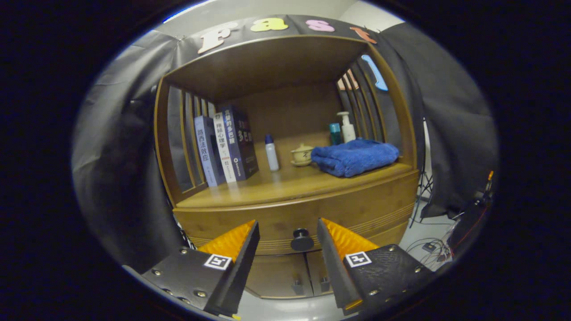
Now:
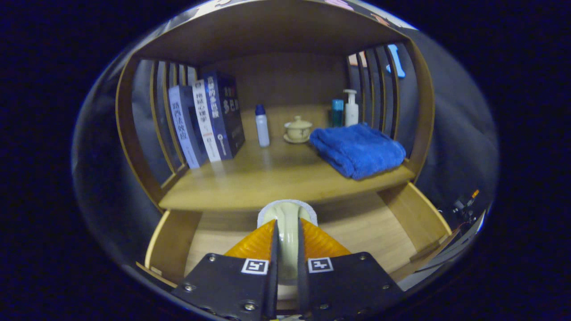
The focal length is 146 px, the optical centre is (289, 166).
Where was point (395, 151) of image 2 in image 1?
[385, 149]
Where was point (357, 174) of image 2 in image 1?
[348, 171]
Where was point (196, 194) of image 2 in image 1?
[211, 199]
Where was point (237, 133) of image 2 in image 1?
[251, 160]
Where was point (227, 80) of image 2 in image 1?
[241, 115]
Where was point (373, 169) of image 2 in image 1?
[362, 164]
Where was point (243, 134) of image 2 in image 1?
[257, 163]
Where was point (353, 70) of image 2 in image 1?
[343, 94]
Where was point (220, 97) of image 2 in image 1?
[235, 127]
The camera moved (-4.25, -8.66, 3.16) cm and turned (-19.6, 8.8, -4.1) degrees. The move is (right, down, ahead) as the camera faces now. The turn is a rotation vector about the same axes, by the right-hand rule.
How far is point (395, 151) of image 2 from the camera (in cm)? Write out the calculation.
Same point in image 1: (385, 149)
Lens distortion: too large to triangulate
Estimated depth ≈ 24.0 cm
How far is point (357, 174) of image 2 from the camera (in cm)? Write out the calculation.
Same point in image 1: (348, 171)
Lens distortion: too large to triangulate
Estimated depth ≈ 22.9 cm
